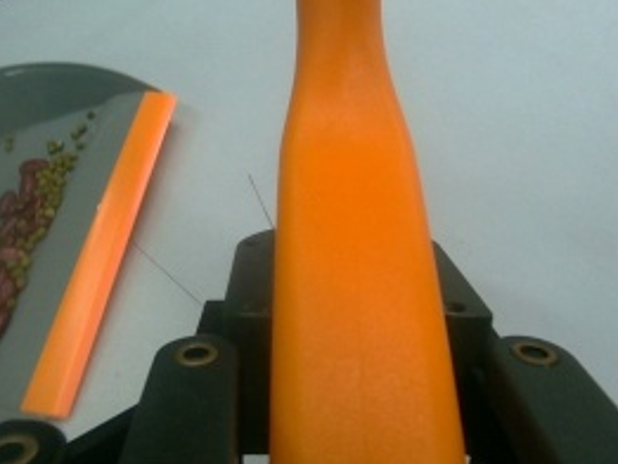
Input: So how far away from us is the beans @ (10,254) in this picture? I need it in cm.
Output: ~23.7 centimetres
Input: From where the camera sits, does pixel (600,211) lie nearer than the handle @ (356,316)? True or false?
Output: false
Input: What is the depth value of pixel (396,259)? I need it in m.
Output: ~0.077 metres
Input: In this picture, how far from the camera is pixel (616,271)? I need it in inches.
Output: ~7.4 inches
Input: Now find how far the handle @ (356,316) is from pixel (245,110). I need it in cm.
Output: ~22.9 centimetres
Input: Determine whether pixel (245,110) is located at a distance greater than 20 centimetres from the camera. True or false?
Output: true
